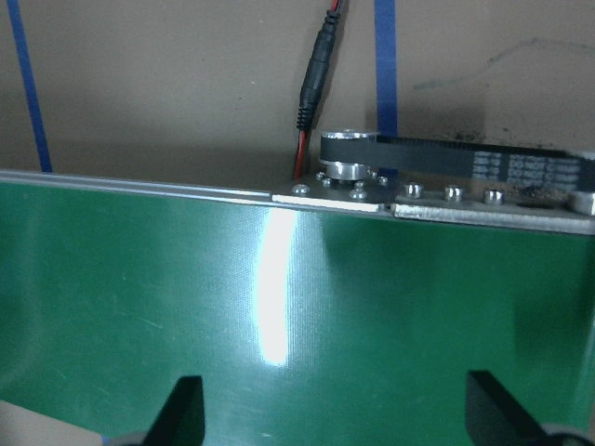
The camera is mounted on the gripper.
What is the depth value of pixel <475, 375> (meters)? 0.139
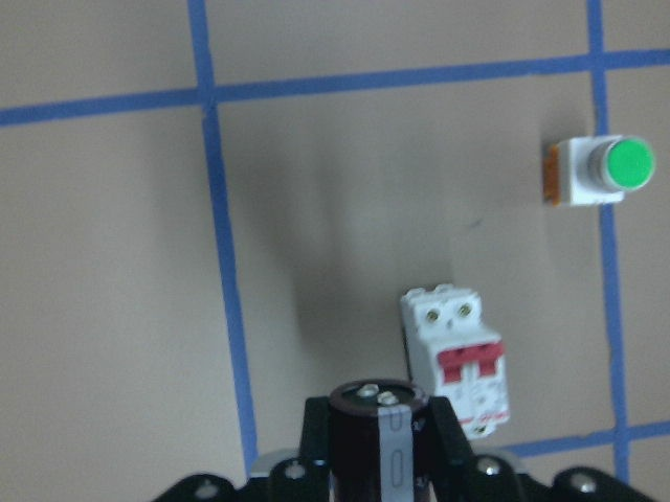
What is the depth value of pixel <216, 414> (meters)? 0.283
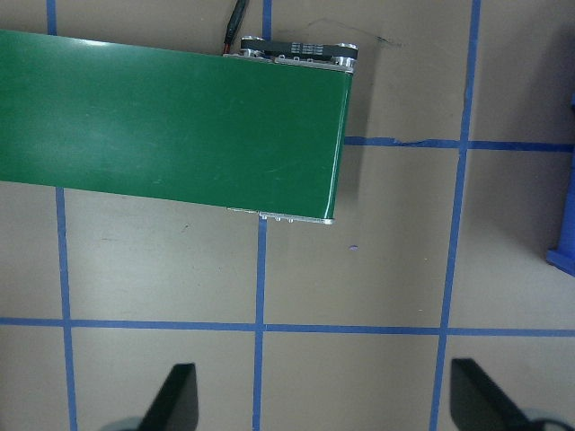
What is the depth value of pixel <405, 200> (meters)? 0.512
